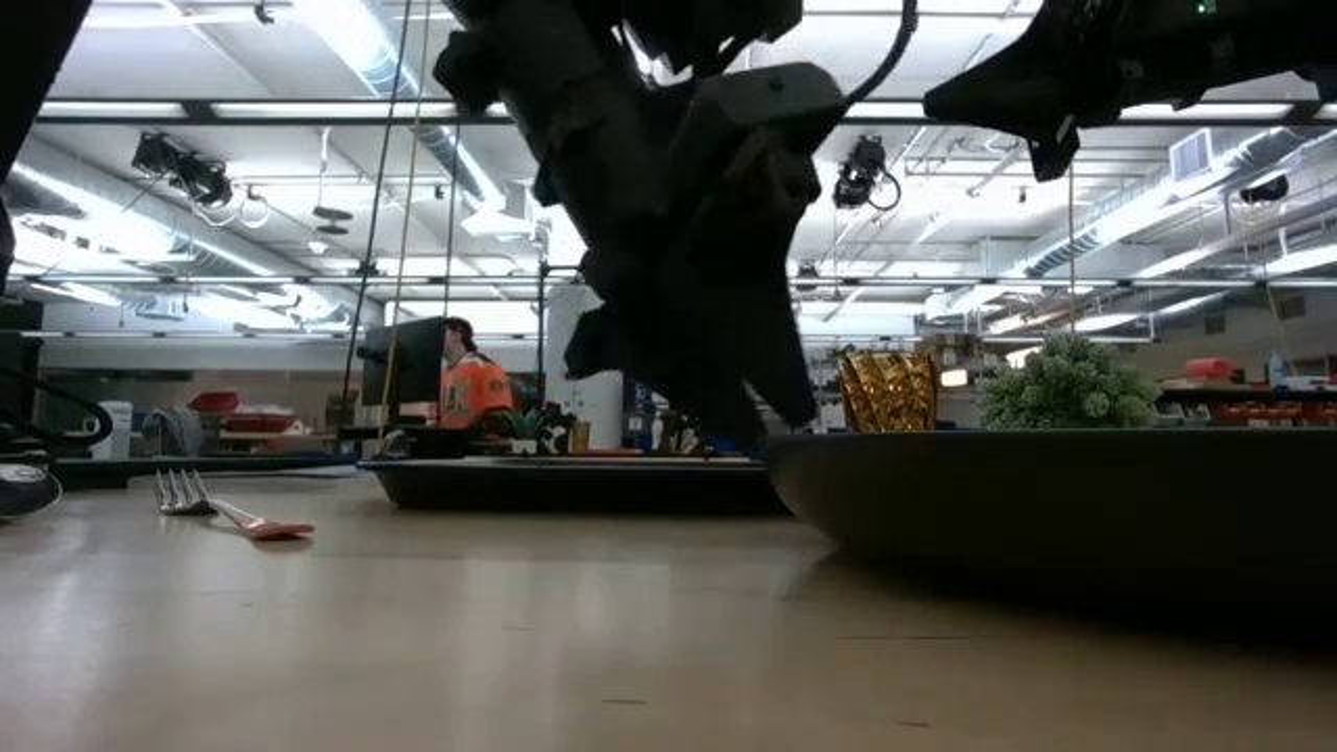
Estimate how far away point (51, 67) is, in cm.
38.0
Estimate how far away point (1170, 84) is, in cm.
37.1
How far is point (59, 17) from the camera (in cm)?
37.3
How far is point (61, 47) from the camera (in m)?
0.380
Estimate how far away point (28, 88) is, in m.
0.375
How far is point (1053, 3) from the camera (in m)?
0.366
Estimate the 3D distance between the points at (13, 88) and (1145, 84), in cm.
61.6
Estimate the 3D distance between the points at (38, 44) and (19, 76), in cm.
2.0
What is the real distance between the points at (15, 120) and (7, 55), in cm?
3.4
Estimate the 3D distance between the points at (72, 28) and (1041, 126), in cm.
55.5
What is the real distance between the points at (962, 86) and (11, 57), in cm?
52.4
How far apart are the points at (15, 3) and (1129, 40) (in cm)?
55.9
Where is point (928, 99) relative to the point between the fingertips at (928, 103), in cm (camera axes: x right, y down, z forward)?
-0.2, -0.1, -0.5
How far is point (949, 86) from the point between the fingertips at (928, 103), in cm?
1.5
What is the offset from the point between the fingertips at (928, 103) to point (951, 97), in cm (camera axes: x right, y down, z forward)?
0.9, 0.1, -1.2
